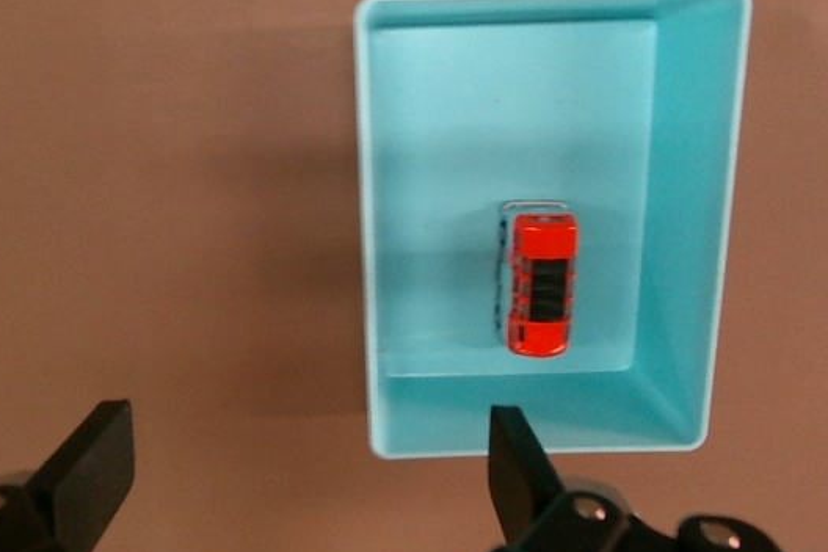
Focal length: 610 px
the blue box @ (595, 99) left or right of hand: right
end effector to the blue box @ (595, 99) axial: 0.33 m
